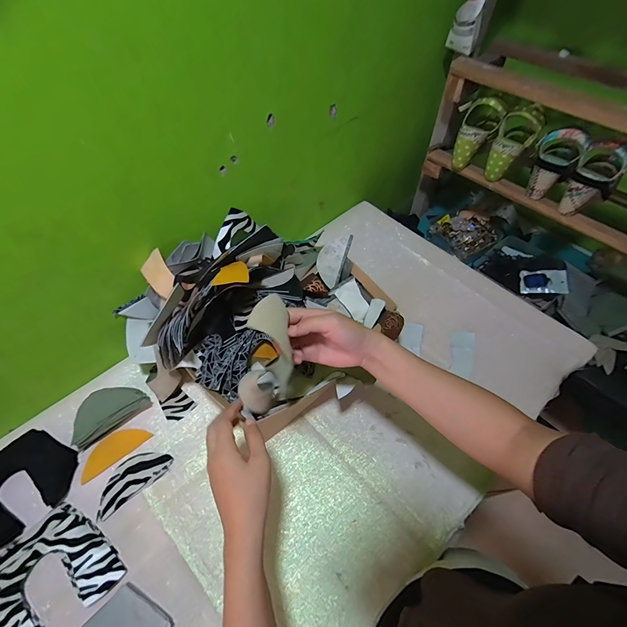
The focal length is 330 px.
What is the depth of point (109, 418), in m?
0.547
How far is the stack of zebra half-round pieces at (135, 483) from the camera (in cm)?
52.4
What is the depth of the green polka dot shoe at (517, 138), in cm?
72.8
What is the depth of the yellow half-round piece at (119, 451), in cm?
55.4
